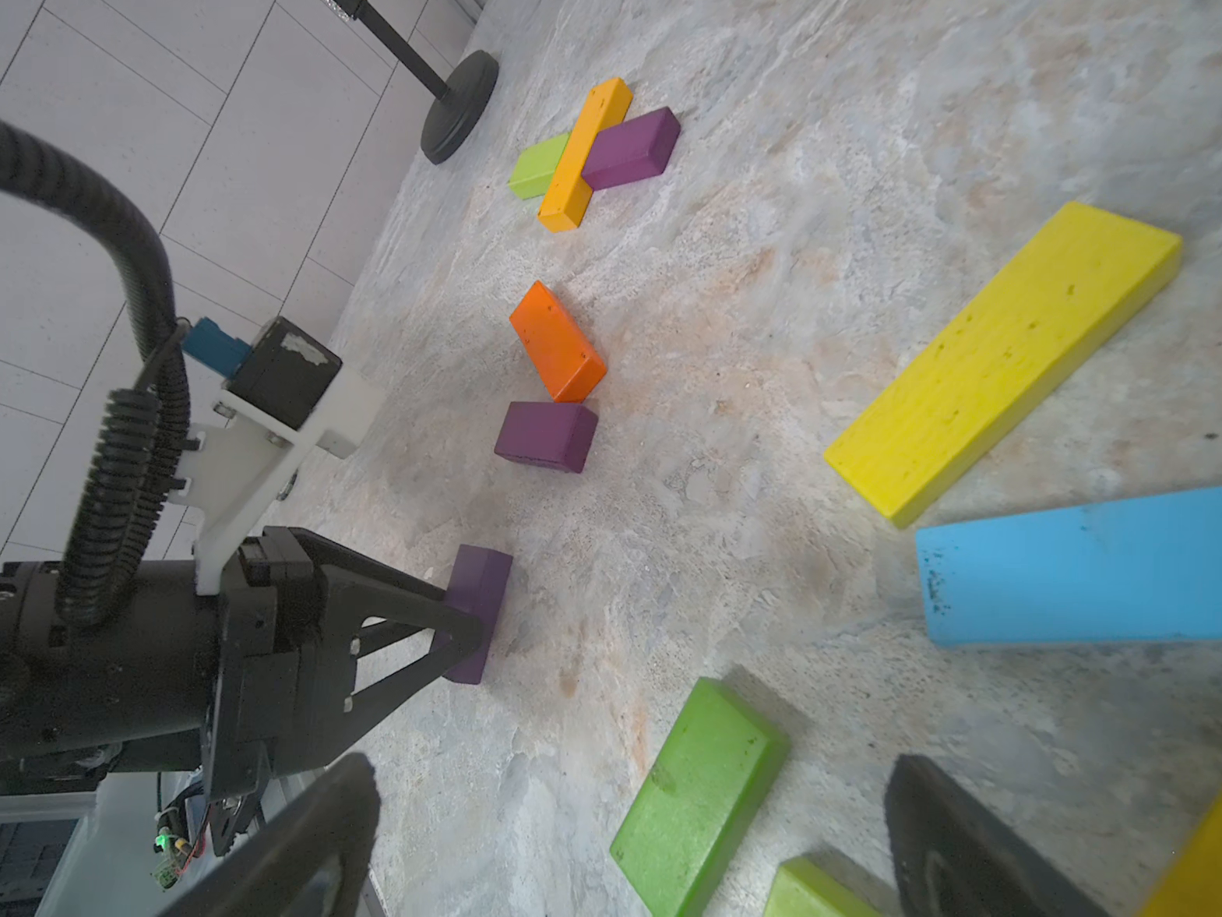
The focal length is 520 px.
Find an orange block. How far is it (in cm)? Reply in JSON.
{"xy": [558, 342], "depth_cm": 28.3}
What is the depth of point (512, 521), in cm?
28.4
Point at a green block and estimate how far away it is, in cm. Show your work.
Location: (695, 790)
Edge pixels: (646, 778), (745, 831)
Size in the image = sqrt((745 - 646)^2 + (831 - 778)^2) = 112 px
Actual size ≈ 3.3 cm
Distance from the camera = focal length * actual size / size in the image = 520 * 3.3 / 112 = 15.3 cm
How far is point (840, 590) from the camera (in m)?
0.16
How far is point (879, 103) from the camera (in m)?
0.21
